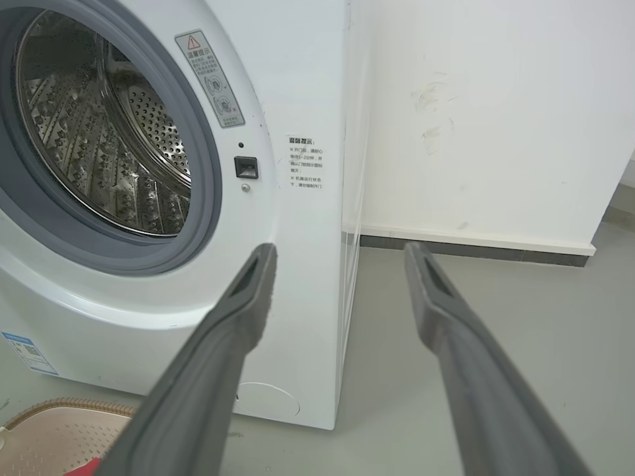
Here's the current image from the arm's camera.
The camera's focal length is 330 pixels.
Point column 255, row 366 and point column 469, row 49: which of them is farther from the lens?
point column 469, row 49
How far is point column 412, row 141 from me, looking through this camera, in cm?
82.7
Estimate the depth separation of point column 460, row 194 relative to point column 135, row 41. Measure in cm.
59.5
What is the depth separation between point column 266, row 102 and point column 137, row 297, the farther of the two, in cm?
20.4
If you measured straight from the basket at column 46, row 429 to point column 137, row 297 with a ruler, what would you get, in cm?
23.4
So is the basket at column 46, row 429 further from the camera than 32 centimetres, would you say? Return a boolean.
True
